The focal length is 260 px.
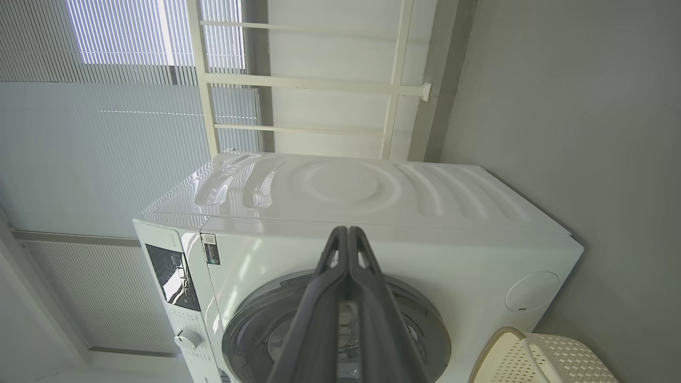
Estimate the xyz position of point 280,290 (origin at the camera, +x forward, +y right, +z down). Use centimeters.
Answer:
(40.1, -9.2, 15.7)

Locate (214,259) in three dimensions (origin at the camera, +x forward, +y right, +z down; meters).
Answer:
(0.402, -0.194, 0.110)

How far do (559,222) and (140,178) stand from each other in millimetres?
1560

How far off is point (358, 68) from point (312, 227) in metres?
0.857

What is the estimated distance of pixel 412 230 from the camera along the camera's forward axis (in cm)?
41.2

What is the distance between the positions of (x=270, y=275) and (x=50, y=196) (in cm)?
158.6

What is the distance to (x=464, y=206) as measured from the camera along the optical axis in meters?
0.480

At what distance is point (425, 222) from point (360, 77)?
0.816m

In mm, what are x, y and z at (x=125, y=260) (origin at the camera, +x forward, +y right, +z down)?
(1463, -1238, 418)

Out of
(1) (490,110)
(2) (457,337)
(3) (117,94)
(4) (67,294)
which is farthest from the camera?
(4) (67,294)

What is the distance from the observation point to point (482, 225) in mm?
434

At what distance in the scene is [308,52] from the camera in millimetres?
1024

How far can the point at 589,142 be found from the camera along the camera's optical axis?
0.433 metres

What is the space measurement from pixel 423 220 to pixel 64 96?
5.003ft

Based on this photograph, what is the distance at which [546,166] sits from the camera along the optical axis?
20.87 inches

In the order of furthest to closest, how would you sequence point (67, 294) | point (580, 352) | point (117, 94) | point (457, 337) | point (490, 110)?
point (67, 294) → point (117, 94) → point (490, 110) → point (457, 337) → point (580, 352)

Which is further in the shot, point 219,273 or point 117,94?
point 117,94

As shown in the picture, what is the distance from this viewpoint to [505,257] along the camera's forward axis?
39.9 cm

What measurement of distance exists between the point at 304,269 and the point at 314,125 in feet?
2.811

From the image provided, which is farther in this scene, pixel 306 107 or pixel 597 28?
pixel 306 107

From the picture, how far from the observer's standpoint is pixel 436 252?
1.309 feet

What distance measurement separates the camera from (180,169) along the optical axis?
121.9cm

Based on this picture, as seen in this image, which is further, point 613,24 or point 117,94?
point 117,94
